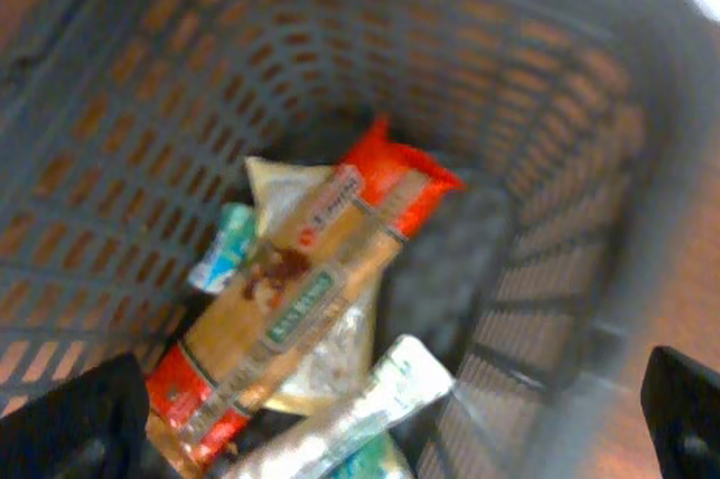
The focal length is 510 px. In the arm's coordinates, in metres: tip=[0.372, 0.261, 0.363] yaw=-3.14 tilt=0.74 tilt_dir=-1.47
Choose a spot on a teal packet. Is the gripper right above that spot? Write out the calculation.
Teal packet: at (215, 269)
Where the gripper would land: (429, 355)
Error right in the image ≈ -0.169 m
Error up in the image ≈ 0.063 m
Image right, in the arm's axes = (cos(yaw), sin(yaw)) = (cos(-3.14), sin(-3.14)) = (-1.000, -0.002)
Image up, in the arm's axes = (-sin(yaw), cos(yaw)) = (0.002, -1.000)
Move = error right × image right + error up × image up = -0.169 × (-1.000, -0.002) + 0.063 × (0.002, -1.000) = (0.169, -0.063) m
Target = tip + move = (0.372, 0.261) + (0.169, -0.063) = (0.541, 0.198) m
Distance to move = √(0.169² + (-0.063)²) = 0.180 m
Lined up (within 0.02 m)? 0.180 ≥ 0.02, so no
